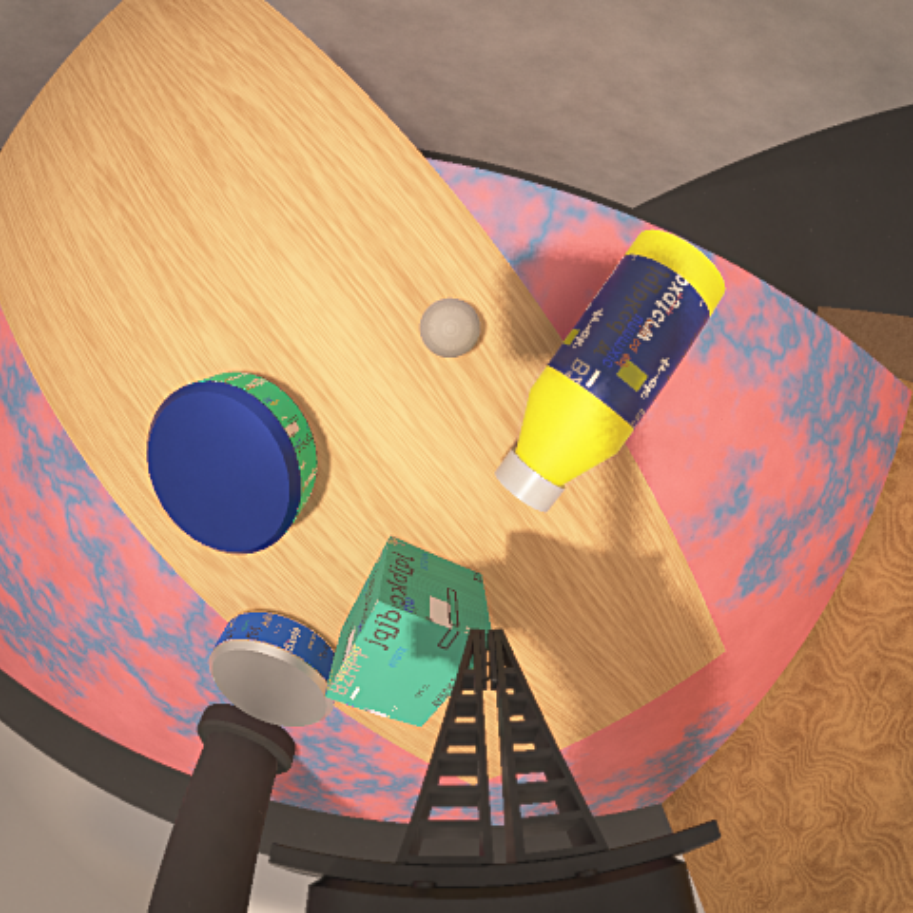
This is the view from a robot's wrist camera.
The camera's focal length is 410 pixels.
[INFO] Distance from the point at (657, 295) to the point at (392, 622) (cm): 17.0cm
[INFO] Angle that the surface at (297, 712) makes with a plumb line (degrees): 90 degrees
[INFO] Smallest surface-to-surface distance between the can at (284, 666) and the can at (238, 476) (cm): 5.9cm
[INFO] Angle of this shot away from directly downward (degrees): 19 degrees
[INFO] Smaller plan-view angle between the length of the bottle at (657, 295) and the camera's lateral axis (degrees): 56 degrees
